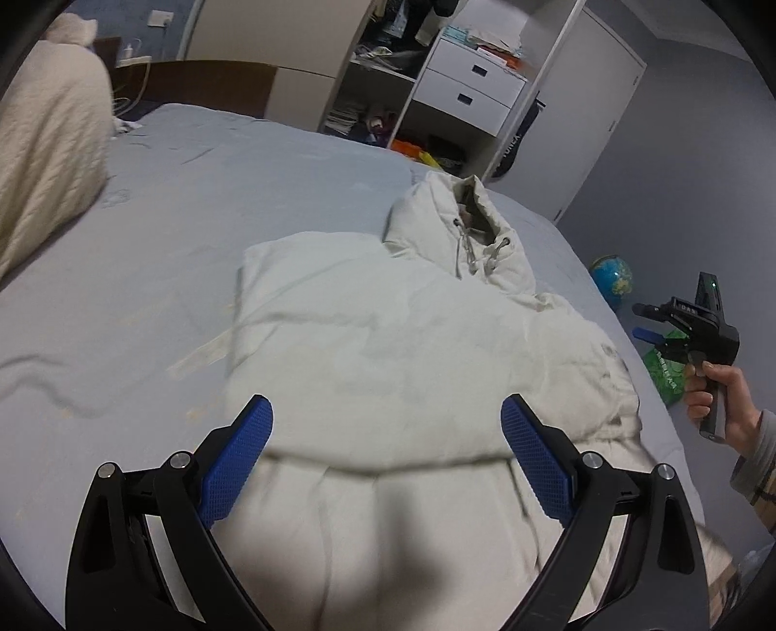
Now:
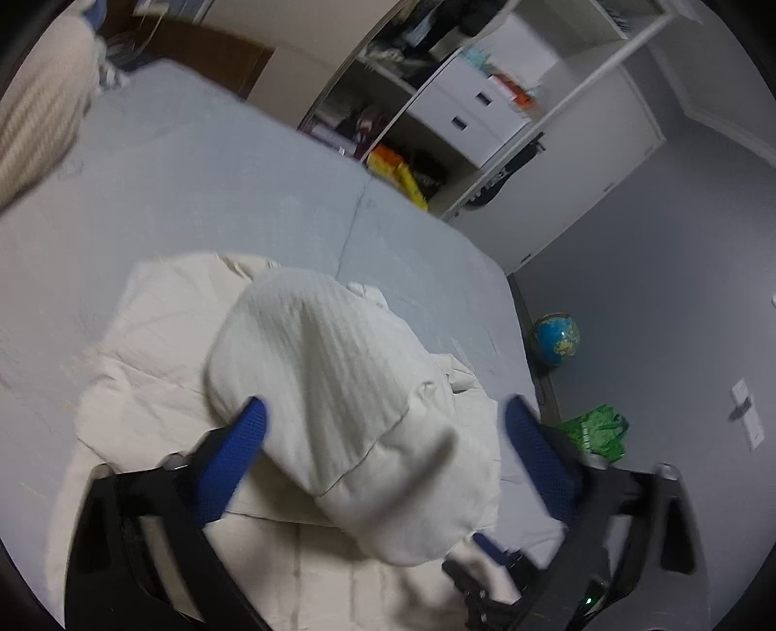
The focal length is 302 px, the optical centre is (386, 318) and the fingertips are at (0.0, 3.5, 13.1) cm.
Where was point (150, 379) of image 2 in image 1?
[317, 328]
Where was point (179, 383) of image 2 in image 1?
[350, 327]
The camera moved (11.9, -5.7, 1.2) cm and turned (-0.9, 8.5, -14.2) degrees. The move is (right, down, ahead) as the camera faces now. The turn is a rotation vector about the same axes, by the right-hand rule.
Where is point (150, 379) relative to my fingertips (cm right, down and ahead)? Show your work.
In image 1: (317, 328)
Lens distortion: too large to triangulate
Depth by eye ≈ 19.3 cm
Right of the camera ≈ -20.0 cm
Down from the camera ≈ 5.1 cm
Offset = (right, down, depth) − fingertips = (-20.0, 5.1, 19.3) − (0.0, 3.5, 13.1) = (-20.0, 1.6, 6.2) cm
Between the fingers? no
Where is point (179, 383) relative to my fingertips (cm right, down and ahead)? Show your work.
In image 1: (350, 327)
Lens distortion: too large to triangulate
Depth by eye ≈ 21.3 cm
Right of the camera ≈ -18.0 cm
Down from the camera ≈ 5.6 cm
Offset = (right, down, depth) − fingertips = (-18.0, 5.6, 21.3) − (0.0, 3.5, 13.1) = (-18.0, 2.1, 8.2) cm
Between the fingers? no
